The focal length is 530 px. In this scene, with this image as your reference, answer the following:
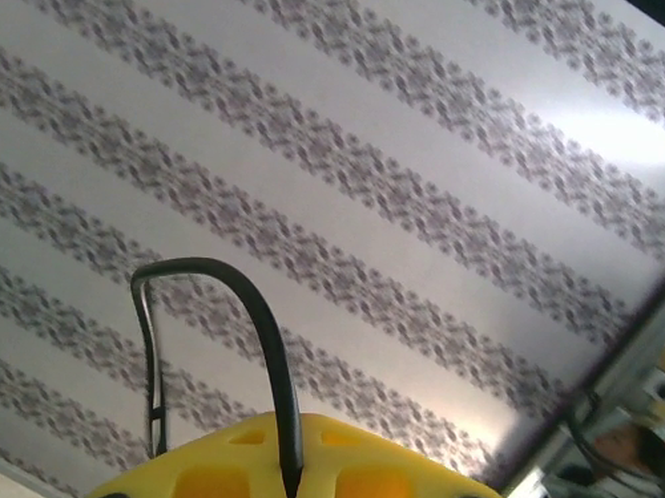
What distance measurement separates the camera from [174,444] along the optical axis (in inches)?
29.76

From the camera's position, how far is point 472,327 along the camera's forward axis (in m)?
0.724

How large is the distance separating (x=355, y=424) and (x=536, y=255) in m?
0.340

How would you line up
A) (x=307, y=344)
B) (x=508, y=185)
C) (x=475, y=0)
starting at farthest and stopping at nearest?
(x=307, y=344)
(x=508, y=185)
(x=475, y=0)

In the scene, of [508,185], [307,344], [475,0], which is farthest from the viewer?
[307,344]

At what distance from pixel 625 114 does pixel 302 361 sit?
516 millimetres

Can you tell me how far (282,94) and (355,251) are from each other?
0.725ft

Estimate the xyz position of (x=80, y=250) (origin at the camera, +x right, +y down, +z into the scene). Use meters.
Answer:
(-0.345, 0.002, 0.688)

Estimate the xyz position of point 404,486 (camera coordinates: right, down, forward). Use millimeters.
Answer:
(10, 32, 71)

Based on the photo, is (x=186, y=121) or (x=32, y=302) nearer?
(x=186, y=121)

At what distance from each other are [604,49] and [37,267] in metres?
0.778

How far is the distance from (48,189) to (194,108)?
22.9 centimetres

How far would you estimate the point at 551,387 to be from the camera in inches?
29.43

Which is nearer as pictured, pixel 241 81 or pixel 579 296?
pixel 241 81

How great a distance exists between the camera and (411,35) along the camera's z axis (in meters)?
0.634

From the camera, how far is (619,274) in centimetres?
71.1

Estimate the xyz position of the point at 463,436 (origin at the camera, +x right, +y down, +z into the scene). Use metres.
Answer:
(0.186, 0.268, 0.762)

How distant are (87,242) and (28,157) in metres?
0.134

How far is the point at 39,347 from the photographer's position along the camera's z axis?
719 mm

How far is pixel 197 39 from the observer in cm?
63.0

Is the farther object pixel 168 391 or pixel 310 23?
pixel 168 391

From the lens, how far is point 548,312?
0.722 m

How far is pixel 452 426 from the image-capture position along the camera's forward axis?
0.758 metres
